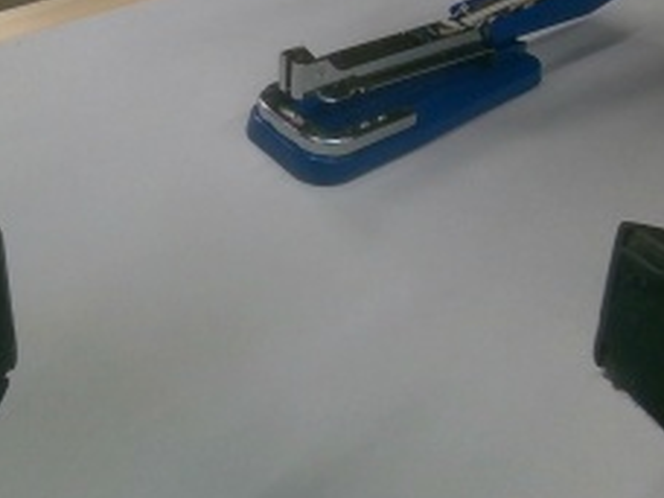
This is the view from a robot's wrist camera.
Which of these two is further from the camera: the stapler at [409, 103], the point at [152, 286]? I'd go with the stapler at [409, 103].
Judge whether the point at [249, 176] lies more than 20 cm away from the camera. Yes.
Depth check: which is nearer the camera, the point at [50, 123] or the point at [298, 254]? Should be the point at [298, 254].
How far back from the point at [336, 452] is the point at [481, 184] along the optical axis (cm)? Depth difference is 8.2 cm.
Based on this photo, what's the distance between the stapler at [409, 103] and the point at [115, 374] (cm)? 15.6 cm
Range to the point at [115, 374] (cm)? Approximately 17.3 cm.
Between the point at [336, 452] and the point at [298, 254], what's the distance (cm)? Roughly 7.0 cm.
